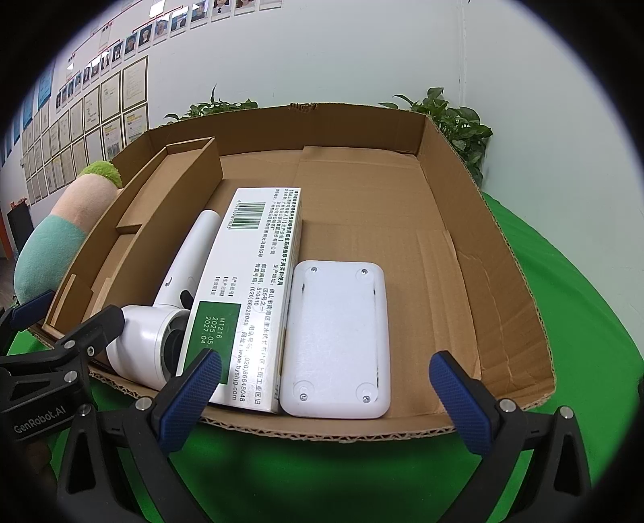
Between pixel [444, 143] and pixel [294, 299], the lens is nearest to pixel [294, 299].
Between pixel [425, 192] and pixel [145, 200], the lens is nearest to pixel [145, 200].
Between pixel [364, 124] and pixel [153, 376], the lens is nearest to pixel [153, 376].
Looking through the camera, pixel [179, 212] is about 21.2 centimetres away.
